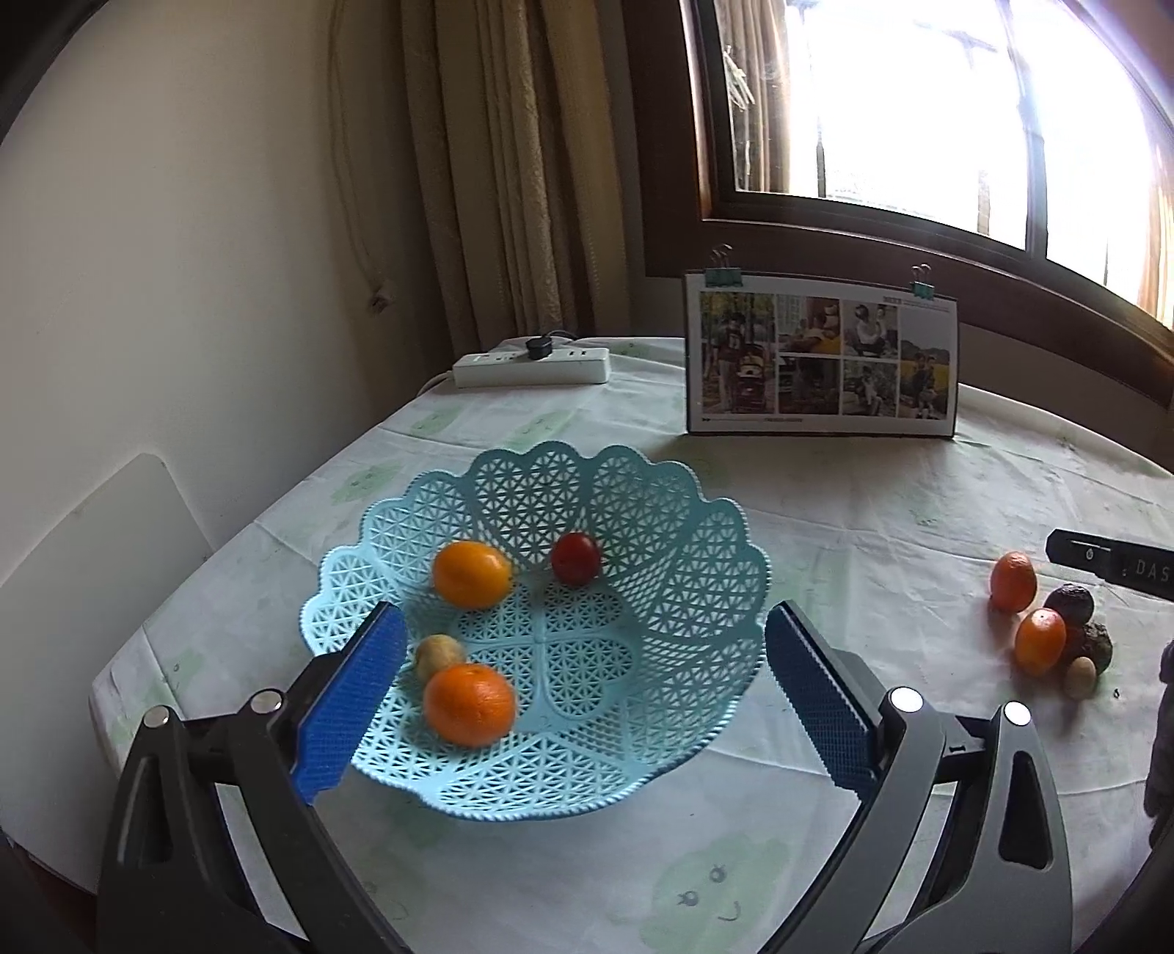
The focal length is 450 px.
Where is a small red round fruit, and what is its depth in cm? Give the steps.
Pixel: (577, 558)
Endpoints: (575, 532), (575, 588)
Size in the image = 588 − 532 = 56 px
True size ≈ 3.1 cm
Depth = focal length × true size / size in the image = 450 × 3.1 / 56 = 24.9 cm
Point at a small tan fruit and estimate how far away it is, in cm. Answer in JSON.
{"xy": [439, 654], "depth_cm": 19.3}
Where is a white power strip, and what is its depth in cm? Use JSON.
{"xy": [533, 368], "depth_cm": 50.4}
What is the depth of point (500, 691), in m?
0.17
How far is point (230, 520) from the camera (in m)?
0.54
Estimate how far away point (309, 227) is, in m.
0.55
